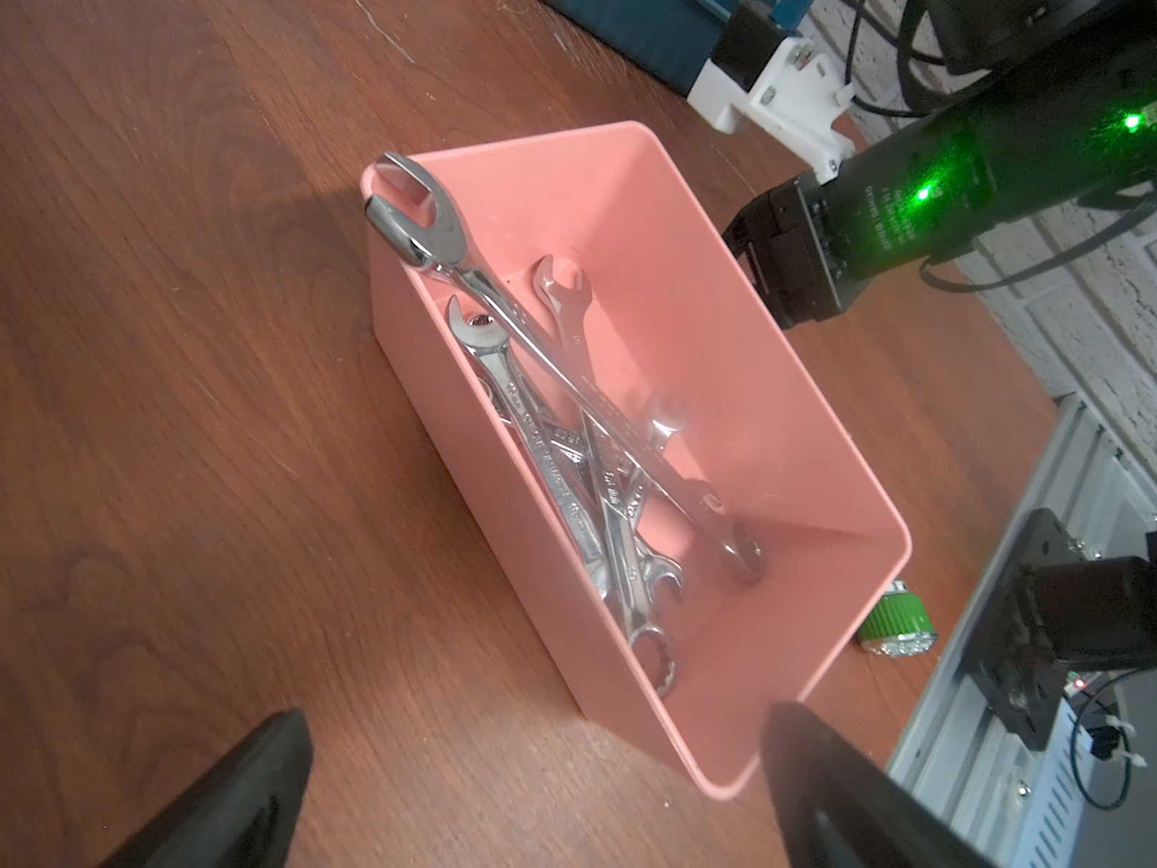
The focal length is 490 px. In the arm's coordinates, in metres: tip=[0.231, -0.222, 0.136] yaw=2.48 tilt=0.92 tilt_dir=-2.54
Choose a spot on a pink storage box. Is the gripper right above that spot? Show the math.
Pink storage box: at (721, 301)
Spot straight below the gripper: (434, 683)
Gap right in the image ≈ 0.118 m
Gap up in the image ≈ 0.164 m
Image right, in the arm's axes = (cos(yaw), sin(yaw)) = (cos(2.48), sin(2.48)) = (-0.789, 0.614)
Image up, in the arm's axes = (-sin(yaw), cos(yaw)) = (-0.614, -0.789)
Move = gap right × image right + gap up × image up = 0.118 × (-0.789, 0.614) + 0.164 × (-0.614, -0.789) = (-0.194, -0.057) m
Target = tip + move = (0.231, -0.222) + (-0.194, -0.057) = (0.037, -0.279) m
Length of the move = √((-0.194)² + (-0.057)²) = 0.202 m
Lined up (within 0.02 m)? 0.202 ≥ 0.02, so no
